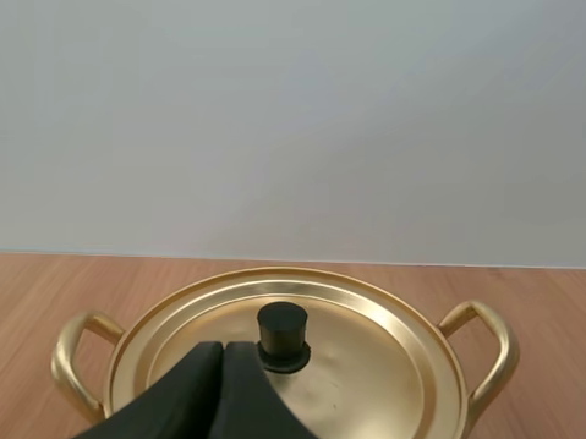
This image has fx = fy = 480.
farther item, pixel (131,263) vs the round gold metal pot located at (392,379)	pixel (131,263)
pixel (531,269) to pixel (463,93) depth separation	0.069 m
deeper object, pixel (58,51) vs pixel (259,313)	pixel (58,51)
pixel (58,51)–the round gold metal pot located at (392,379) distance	0.334 m
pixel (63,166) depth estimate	0.405 m
